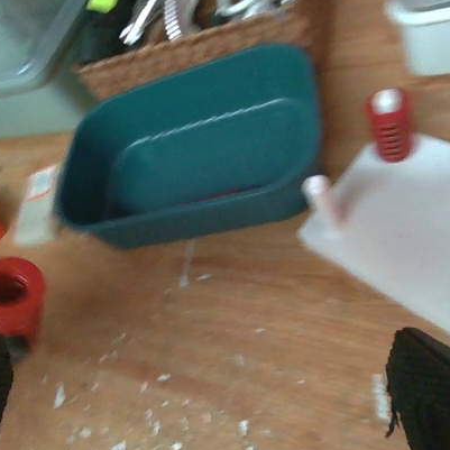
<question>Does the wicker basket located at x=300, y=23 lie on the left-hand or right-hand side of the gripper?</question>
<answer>right</answer>
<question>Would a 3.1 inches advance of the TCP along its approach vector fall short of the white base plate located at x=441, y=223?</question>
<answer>yep</answer>
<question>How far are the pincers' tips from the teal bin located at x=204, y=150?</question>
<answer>14.1 inches</answer>
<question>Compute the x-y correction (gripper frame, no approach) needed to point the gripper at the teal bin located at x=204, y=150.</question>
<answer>0.1 inches to the right and 3.3 inches down</answer>
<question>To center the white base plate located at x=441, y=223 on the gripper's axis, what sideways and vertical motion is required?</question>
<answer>6.4 inches to the right and 2.9 inches down</answer>
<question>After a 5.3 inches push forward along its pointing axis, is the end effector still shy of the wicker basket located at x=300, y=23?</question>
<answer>yep</answer>
